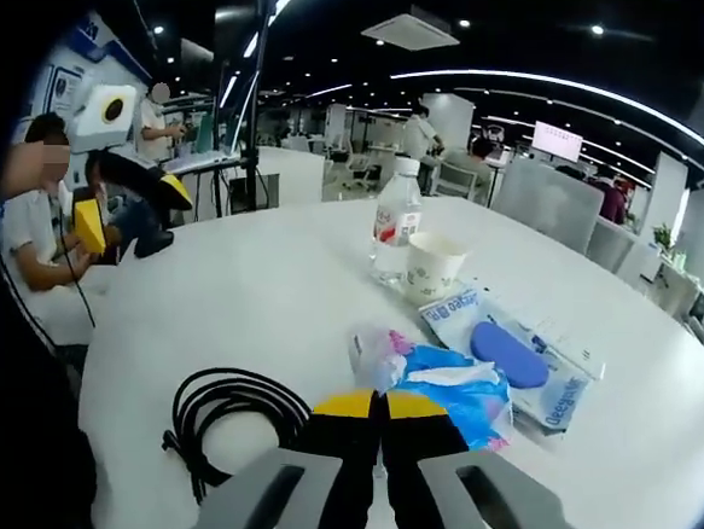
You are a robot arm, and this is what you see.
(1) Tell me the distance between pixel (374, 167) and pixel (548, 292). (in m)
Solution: 4.66 meters
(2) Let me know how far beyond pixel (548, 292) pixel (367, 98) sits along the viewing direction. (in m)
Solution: 4.95 meters
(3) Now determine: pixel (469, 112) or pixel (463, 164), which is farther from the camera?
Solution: pixel (469, 112)
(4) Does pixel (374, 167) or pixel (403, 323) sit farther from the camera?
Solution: pixel (374, 167)
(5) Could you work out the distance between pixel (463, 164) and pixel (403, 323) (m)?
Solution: 2.71 meters
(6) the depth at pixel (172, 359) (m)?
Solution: 0.22 meters
